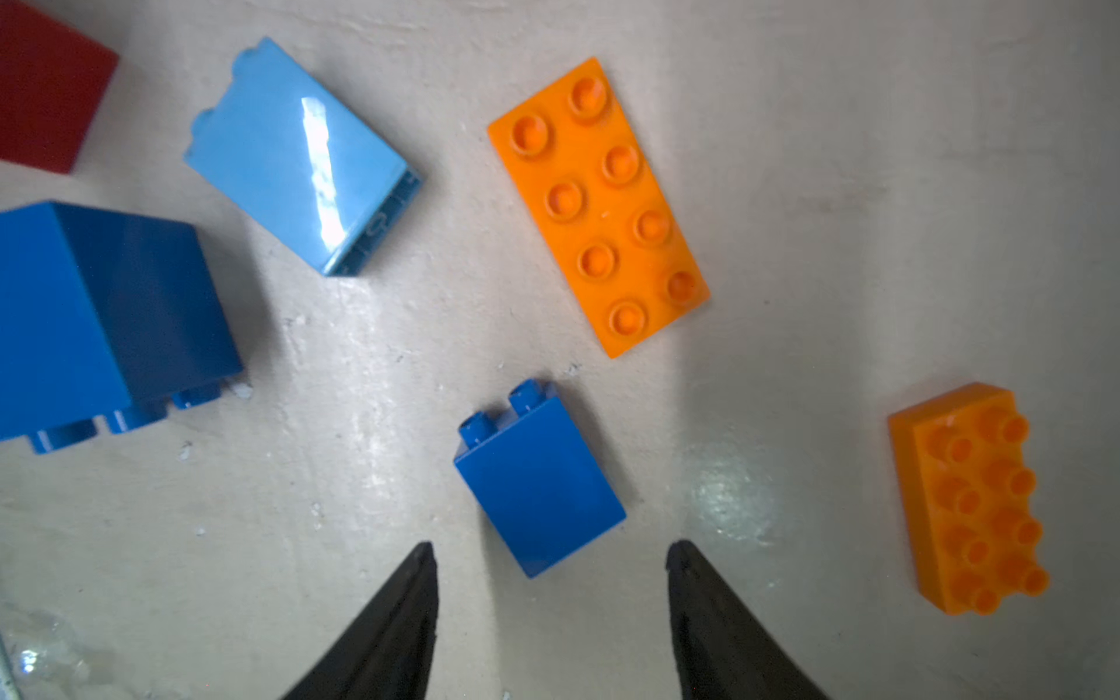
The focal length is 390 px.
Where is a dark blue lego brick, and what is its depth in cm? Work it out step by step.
Pixel: (527, 465)
Opposite edges: (483, 508), (585, 444)
Size in pixels = √((585 − 483)² + (508 − 444)²) = 120 px
True size ≈ 3.2 cm
Distance = focal length × true size ÷ size in pixels = 390 × 3.2 ÷ 120 = 10.4 cm
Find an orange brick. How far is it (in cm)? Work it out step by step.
Pixel: (566, 142)
Opposite edges: (545, 239), (655, 180)
Size in pixels = √((655 − 545)² + (239 − 180)²) = 125 px
True size ≈ 3.2 cm
Distance = focal length × true size ÷ size in pixels = 390 × 3.2 ÷ 125 = 10.0 cm
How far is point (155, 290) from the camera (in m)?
0.090
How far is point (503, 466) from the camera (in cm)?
10.4
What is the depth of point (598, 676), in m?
0.134
